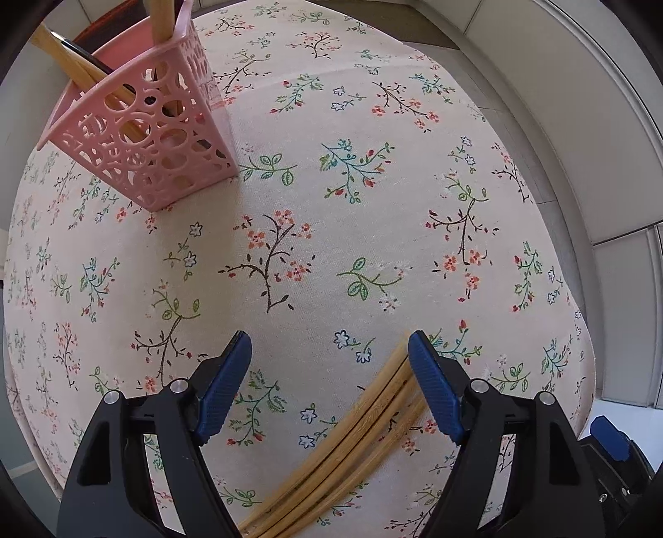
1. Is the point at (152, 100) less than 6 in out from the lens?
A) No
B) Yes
B)
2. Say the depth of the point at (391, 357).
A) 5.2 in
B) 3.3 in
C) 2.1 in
A)
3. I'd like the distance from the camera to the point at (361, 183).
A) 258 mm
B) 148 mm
B)
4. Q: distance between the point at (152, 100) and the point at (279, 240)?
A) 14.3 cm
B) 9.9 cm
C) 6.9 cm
B)
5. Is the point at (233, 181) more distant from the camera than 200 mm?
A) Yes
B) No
B)
